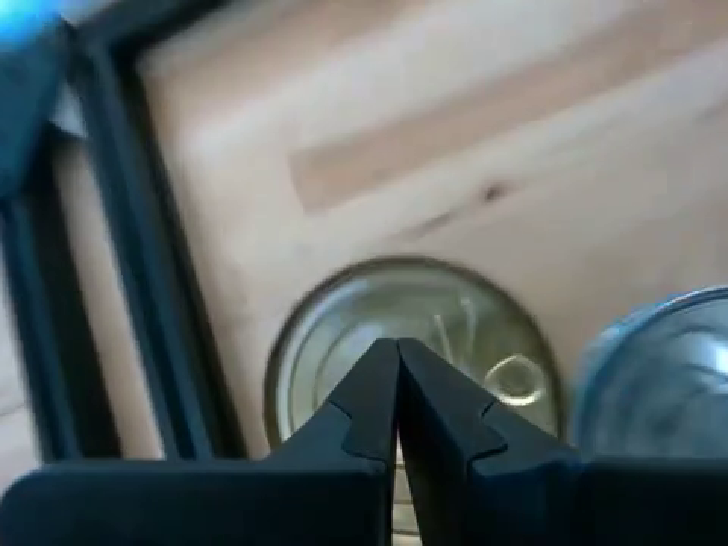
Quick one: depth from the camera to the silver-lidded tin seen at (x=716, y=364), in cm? 12.2 centimetres
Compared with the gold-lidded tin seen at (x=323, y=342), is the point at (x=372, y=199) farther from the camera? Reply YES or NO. YES
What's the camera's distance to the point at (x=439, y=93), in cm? 18.0 centimetres
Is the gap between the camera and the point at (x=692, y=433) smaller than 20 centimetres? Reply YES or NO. YES
